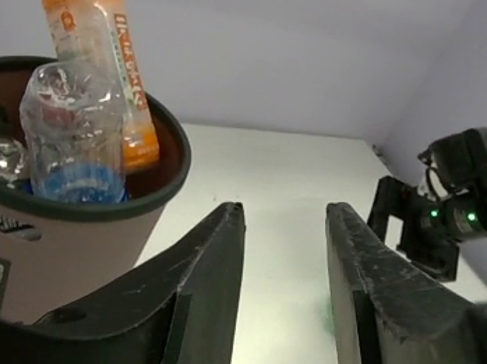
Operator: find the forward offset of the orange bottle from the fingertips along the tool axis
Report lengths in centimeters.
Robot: Looks like 28.2 centimetres.
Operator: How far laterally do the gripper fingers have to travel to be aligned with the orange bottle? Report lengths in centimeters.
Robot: 16.8 centimetres left or so.
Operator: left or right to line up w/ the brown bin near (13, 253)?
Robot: Confirmed: left.
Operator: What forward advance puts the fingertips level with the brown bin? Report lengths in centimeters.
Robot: Roughly 10.1 centimetres.
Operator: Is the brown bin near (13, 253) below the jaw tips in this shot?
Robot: Yes.
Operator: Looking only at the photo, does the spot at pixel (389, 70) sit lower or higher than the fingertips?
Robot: In the photo, the spot at pixel (389, 70) appears higher than the fingertips.
